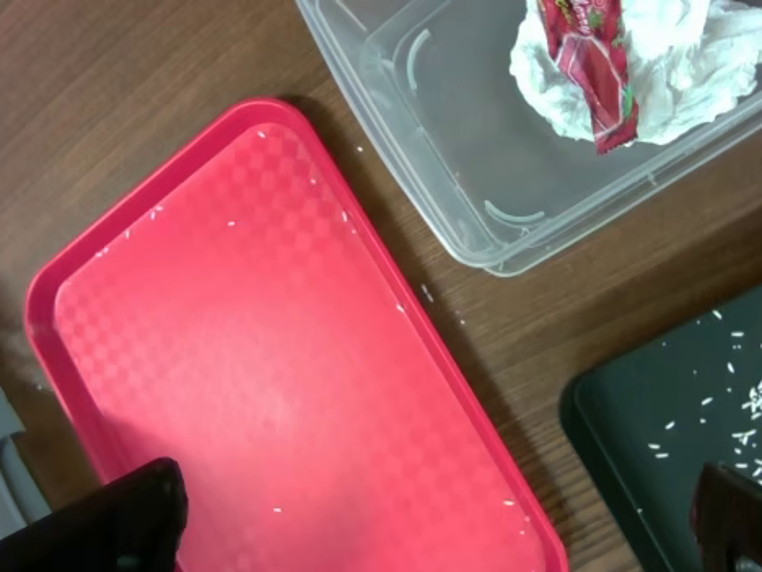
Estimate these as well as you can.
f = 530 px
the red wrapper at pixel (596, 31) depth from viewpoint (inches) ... 11.6
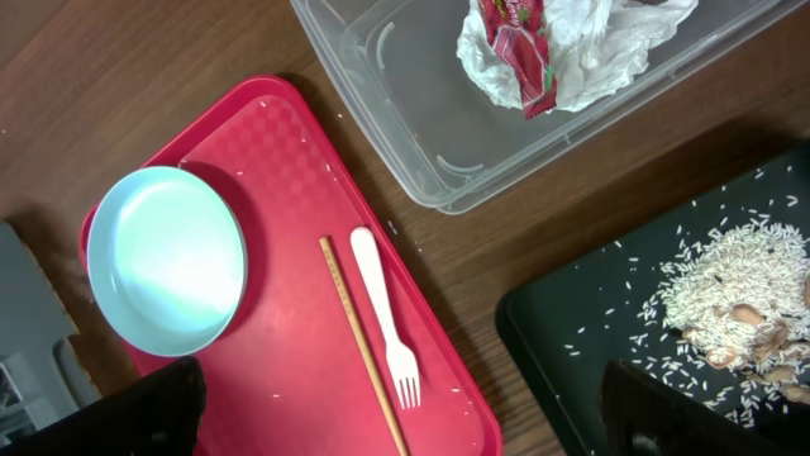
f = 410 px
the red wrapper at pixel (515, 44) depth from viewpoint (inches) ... 11.6
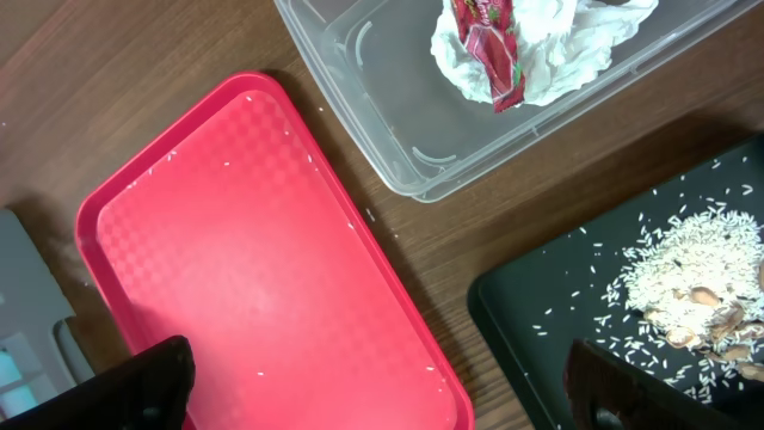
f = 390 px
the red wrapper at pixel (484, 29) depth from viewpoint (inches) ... 11.6
